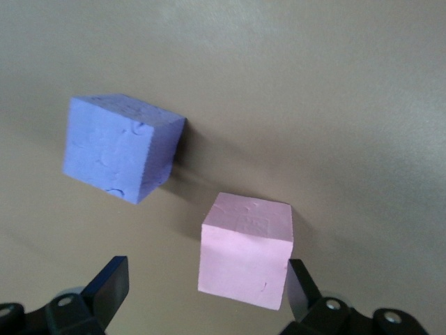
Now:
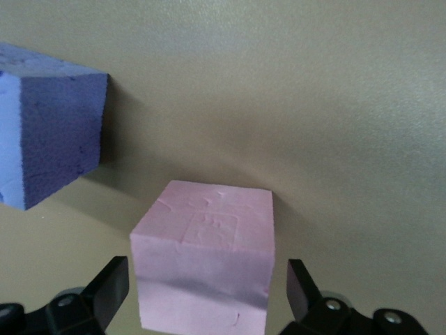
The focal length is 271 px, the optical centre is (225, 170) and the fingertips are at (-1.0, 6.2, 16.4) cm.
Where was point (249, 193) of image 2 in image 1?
[275, 205]
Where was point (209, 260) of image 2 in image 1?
[251, 244]
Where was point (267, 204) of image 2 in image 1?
[288, 213]
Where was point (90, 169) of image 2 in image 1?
[164, 180]
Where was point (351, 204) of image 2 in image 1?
[347, 218]
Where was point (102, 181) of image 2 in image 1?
[169, 189]
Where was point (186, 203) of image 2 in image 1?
[233, 208]
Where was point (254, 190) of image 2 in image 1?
[278, 203]
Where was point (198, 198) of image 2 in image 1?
[241, 206]
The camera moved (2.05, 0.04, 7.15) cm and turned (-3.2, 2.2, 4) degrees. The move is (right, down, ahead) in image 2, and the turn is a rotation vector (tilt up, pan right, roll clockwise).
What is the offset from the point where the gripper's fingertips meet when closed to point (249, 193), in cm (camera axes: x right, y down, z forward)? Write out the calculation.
In image 1: (275, 205)
Lens distortion: small
Corrected for the turn = (275, 205) rotated by (3.2, -2.2, -4) degrees = (266, 186)
Disparity in x = 266 - 249 = 17 px
Pixels from centre = 266 - 225 = 41 px
Depth = (focal length * move right - pixels from centre * move ahead) / disparity = (271 * 2.05 - 41 * 7.15) / 17 = (555.55 - 293.15) / 17 = 262.4 / 17 = 15.4 cm
Right of the camera = (x - centre x) * depth / focal length = (249 - 225) * 15.4 / 271 = 1.4 cm
Down from the camera = (y - centre y) * depth / focal length = (193 - 170) * 15.4 / 271 = 1.3 cm
From the fingertips = (right, down, depth) - fingertips = (1.4, 1.3, 15.4) - (-1.0, 6.2, 16.4) = (2.4, -4.9, -1.0) cm
Between the fingers? no
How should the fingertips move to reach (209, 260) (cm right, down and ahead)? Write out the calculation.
In image 1: (251, 244)
Lens distortion: small
Corrected for the turn = (251, 244) rotated by (3.2, -2.2, -4) degrees = (245, 226)
Disparity in x = 245 - 209 = 36 px
Pixels from centre = 245 - 225 = 20 px
Depth = (focal length * move right - pixels from centre * move ahead) / disparity = (271 * 2.05 - 20 * 7.15) / 36 = (555.55 - 143) / 36 = 412.55 / 36 = 11.5 cm
Right of the camera = (x - centre x) * depth / focal length = (209 - 225) * 11.5 / 271 = -0.7 cm
Down from the camera = (y - centre y) * depth / focal length = (260 - 170) * 11.5 / 271 = 3.8 cm
From the fingertips = (right, down, depth) - fingertips = (-0.7, 3.8, 11.5) - (-1.0, 6.2, 16.4) = (0.3, -2.4, -4.9) cm
Between the fingers? no
